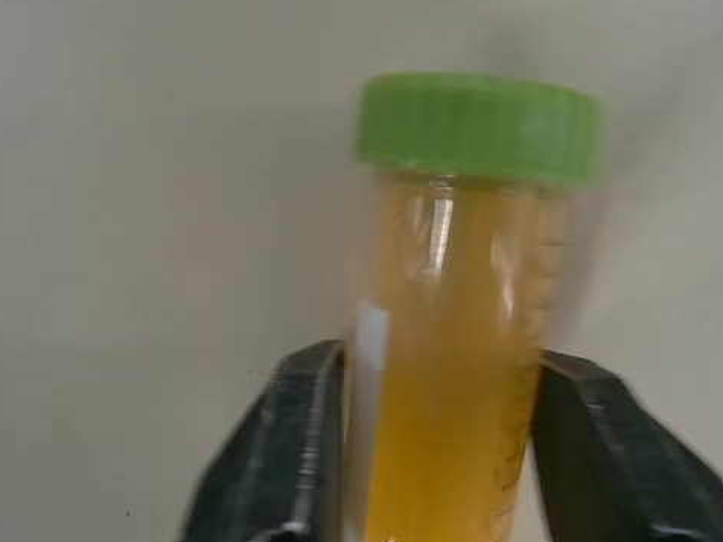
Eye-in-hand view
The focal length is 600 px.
> Can you tell how far the surface at (452, 320) is from the camera in centimeters? Answer in JSON.
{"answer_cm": 7.9}
> Can you tell how far the yellow tube at (457, 390) is from the camera in centimeters? Answer in JSON.
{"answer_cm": 8.1}
> Can you tell how far the surface at (509, 434) is from the camera in centimeters? Answer in JSON.
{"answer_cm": 8.6}
> Can you tell how far the surface at (518, 204) is from the camera in centimeters? Answer in JSON.
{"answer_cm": 7.6}
> Can you tell how far the surface at (713, 177) is from the camera in centimeters? Answer in JSON.
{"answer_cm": 10.3}
